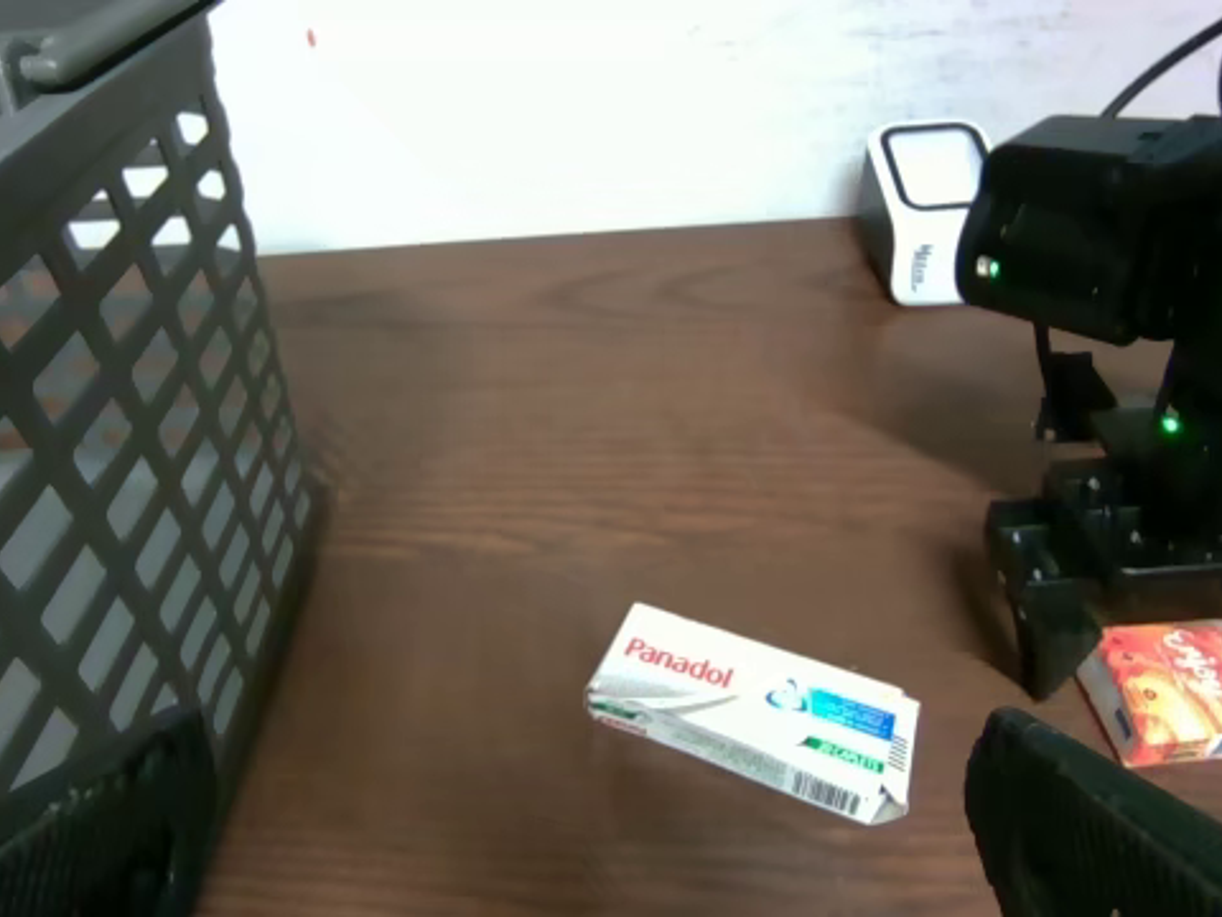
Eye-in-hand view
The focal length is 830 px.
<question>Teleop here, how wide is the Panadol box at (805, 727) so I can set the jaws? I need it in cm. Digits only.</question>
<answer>5.3</answer>
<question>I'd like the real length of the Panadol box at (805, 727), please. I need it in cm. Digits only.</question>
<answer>12.7</answer>
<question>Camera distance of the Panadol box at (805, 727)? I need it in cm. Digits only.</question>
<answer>32.7</answer>
